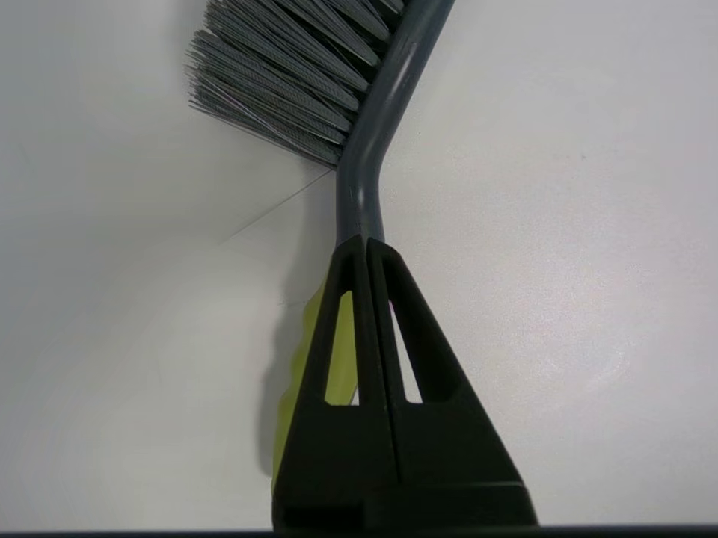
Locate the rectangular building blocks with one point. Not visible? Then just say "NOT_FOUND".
NOT_FOUND
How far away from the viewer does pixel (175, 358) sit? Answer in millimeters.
218
